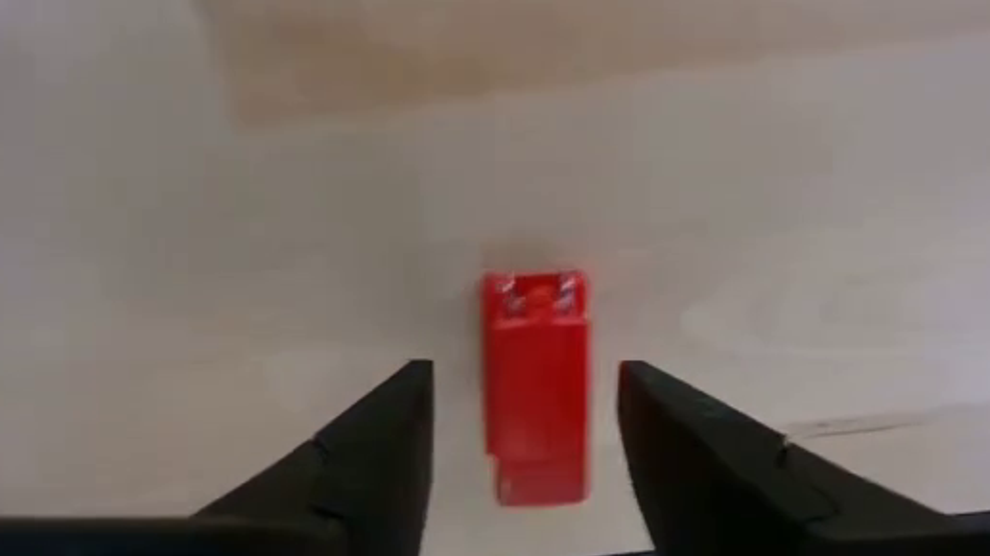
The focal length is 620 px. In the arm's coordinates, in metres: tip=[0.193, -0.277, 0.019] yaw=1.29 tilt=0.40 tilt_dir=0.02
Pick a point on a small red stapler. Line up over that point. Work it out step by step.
Small red stapler: at (536, 388)
Where the gripper would land: (518, 359)
Error right in the picture ≈ 0.003 m
Error up in the picture ≈ -0.007 m
Picture right, in the arm's axes = (cos(yaw), sin(yaw)) = (cos(1.29), sin(1.29)) = (0.277, 0.961)
Picture up, in the arm's axes = (-sin(yaw), cos(yaw)) = (-0.961, 0.277)
Move = error right · picture right + error up · picture up = 0.003 · (0.277, 0.961) + (-0.007) · (-0.961, 0.277) = (0.008, 0.001) m
New position = tip + move = (0.193, -0.277) + (0.008, 0.001) = (0.201, -0.276) m
Distance to move = √(0.008² + 0.001²) = 0.008 m
Lined up to begin with (within 0.02 m)? 0.008 < 0.02, so yes
